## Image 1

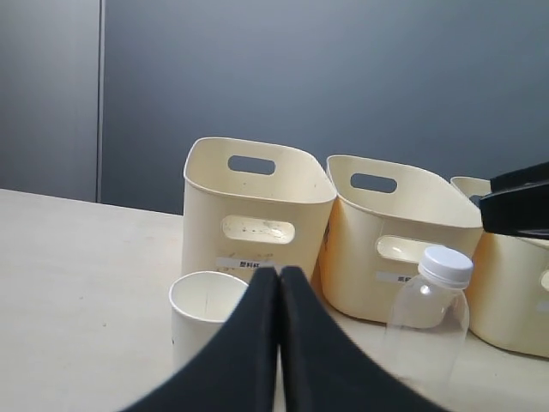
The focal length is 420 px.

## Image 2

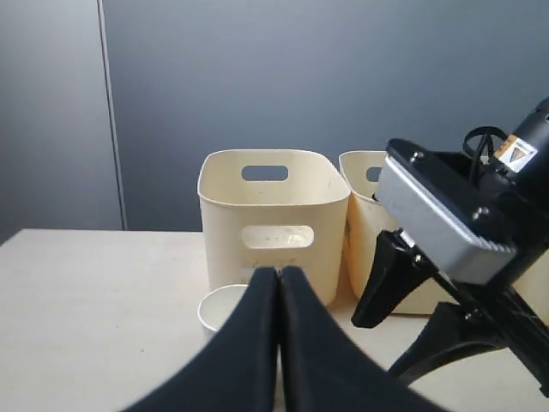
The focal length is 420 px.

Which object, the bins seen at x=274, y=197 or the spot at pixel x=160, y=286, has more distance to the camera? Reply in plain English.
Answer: The more distant is the bins seen at x=274, y=197.
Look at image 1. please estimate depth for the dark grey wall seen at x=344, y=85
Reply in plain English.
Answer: Roughly 881 millimeters from the viewpoint.
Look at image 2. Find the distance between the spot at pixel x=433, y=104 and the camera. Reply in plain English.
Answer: 884 millimeters from the camera.
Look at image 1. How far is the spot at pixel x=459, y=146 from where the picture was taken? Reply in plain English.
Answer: That's 912 millimeters.
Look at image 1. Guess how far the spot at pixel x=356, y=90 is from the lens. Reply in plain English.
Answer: Approximately 883 millimeters.
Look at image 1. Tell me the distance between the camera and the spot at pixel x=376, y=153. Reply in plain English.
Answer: Maybe 931 millimeters.
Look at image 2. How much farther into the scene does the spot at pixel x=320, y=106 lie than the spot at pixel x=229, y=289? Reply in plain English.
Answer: Something like 521 millimeters.
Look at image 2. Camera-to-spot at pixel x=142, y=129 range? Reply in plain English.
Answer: Its depth is about 951 millimeters.
